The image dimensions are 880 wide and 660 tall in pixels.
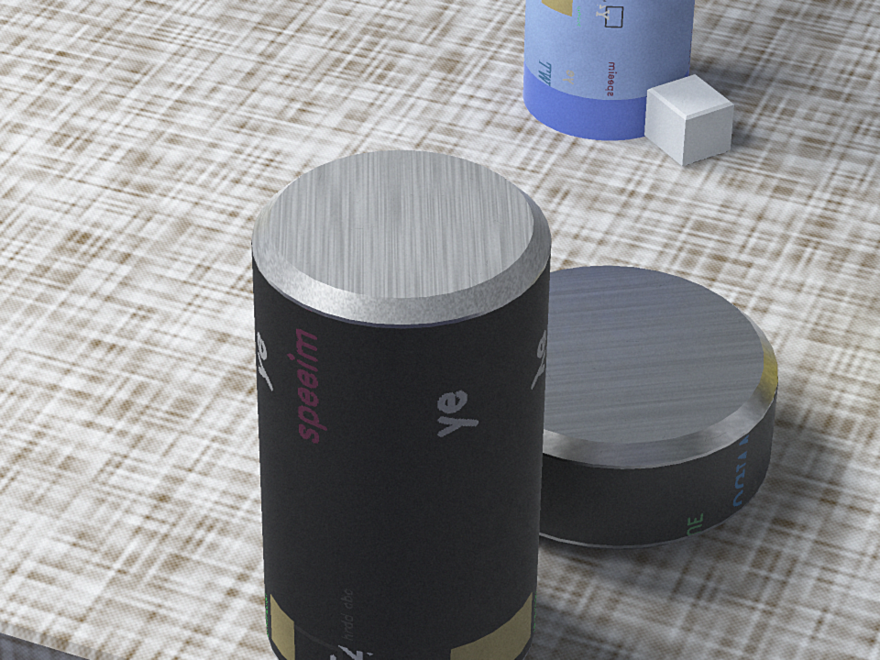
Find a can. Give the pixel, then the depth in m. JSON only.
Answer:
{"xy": [401, 409], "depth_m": 0.582}

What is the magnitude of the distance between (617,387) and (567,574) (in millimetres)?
49

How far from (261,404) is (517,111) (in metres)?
0.27

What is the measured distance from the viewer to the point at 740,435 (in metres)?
0.68

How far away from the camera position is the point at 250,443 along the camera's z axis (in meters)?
0.72

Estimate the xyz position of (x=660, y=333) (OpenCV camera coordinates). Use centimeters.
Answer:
(5.8, 0.1, 70.7)

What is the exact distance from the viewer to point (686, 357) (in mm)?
699

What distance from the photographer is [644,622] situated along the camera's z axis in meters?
0.67

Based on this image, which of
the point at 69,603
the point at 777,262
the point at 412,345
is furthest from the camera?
the point at 777,262

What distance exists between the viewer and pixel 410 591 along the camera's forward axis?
2.011 feet

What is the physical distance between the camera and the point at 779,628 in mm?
668

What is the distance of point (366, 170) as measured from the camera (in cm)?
60.9

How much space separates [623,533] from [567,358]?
0.05 m

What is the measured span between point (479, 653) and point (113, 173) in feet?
0.84

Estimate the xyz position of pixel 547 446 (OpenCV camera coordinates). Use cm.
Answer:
(2.7, 2.9, 67.3)

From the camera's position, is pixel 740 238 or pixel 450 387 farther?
pixel 740 238

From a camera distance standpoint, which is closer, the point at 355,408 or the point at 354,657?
the point at 355,408

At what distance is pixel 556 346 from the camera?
0.70m
